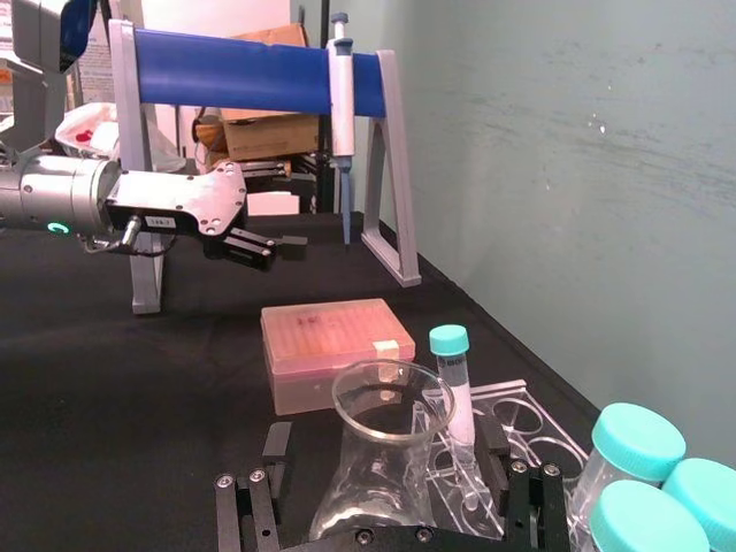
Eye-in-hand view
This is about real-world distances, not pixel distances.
<question>How far do you reckon the spot at [136, 39] is from the spot at [81, 151]? No need to be exact.</question>
<answer>Measured point to point, the spot at [136, 39] and the spot at [81, 151] are 86 centimetres apart.</answer>
<question>Can you tell how far the blue bar seen at [254, 68] is from the camera? No need to be exact. Don't guess: give "NOT_FOUND" if it isn't shown.</question>
<answer>The blue bar seen at [254, 68] has a depth from the camera of 47 centimetres.</answer>
